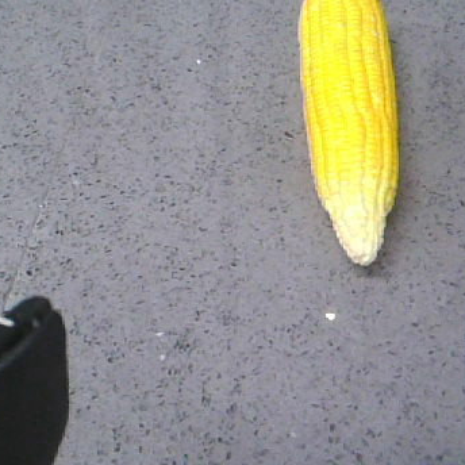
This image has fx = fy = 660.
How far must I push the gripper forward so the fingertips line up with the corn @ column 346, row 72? 23.6 cm in the pointing direction.
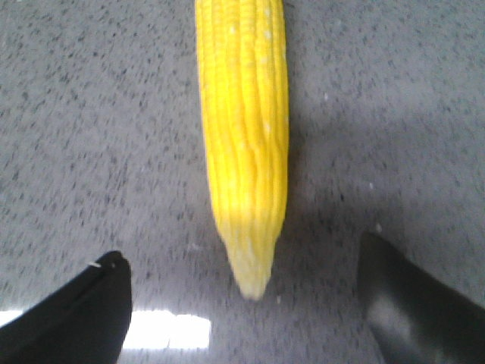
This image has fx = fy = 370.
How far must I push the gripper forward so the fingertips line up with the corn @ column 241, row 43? 10.7 cm in the pointing direction.
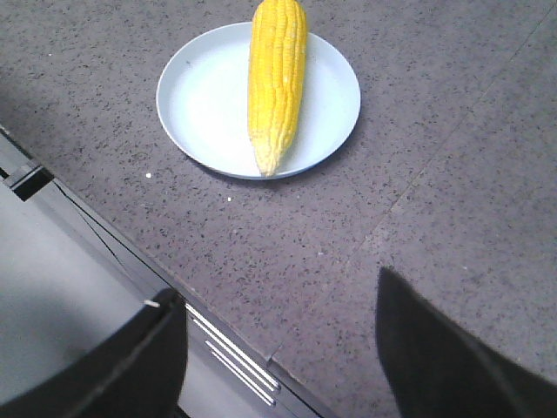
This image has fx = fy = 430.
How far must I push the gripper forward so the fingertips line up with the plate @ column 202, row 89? 31.8 cm in the pointing direction.
